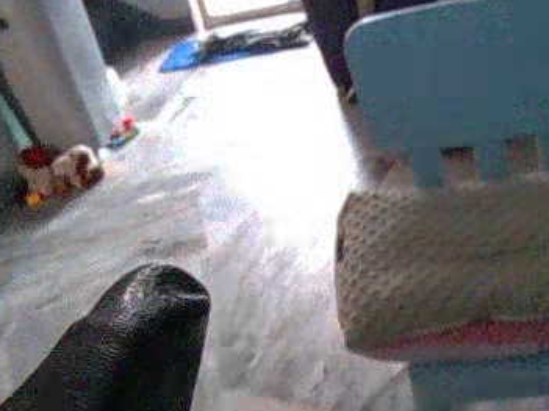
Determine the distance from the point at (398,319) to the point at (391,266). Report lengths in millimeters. 75
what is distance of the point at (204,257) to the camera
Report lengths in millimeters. 1624
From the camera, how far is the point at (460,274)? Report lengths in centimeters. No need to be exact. 73
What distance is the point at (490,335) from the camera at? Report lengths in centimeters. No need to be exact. 71
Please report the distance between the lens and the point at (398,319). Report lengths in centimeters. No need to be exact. 72
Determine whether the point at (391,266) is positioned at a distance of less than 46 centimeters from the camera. Nope
